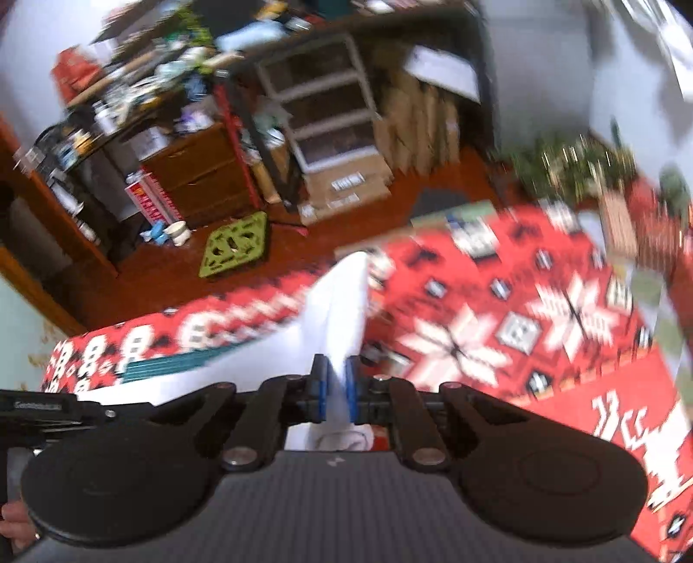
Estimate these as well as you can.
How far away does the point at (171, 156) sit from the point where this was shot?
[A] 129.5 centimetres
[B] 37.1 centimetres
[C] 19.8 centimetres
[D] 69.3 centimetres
[A]
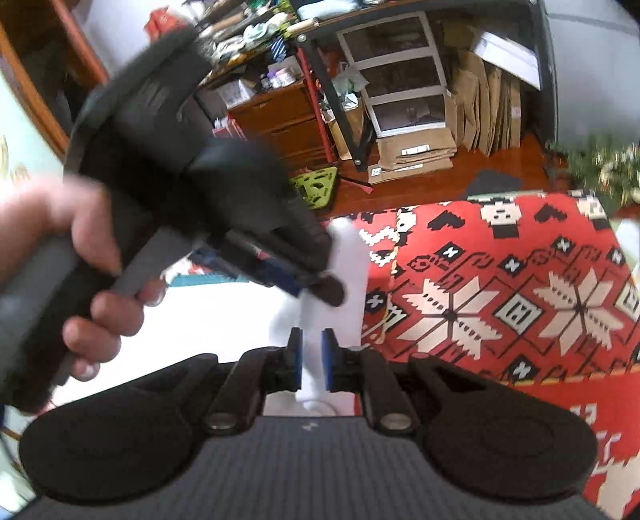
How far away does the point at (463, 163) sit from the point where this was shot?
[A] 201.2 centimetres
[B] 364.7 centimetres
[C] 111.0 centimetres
[C]
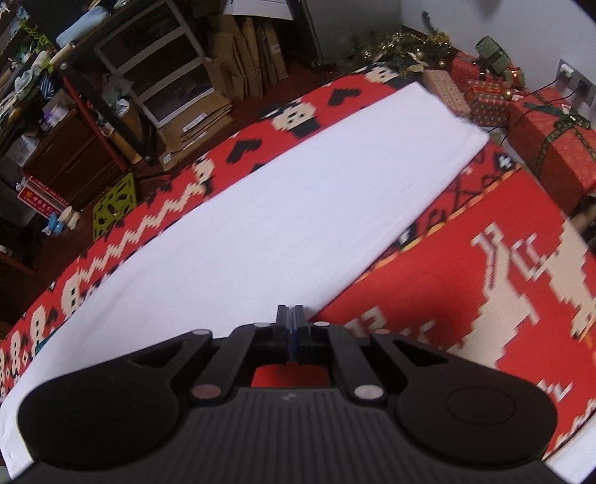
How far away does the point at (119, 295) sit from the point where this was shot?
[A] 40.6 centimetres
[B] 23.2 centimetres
[B]
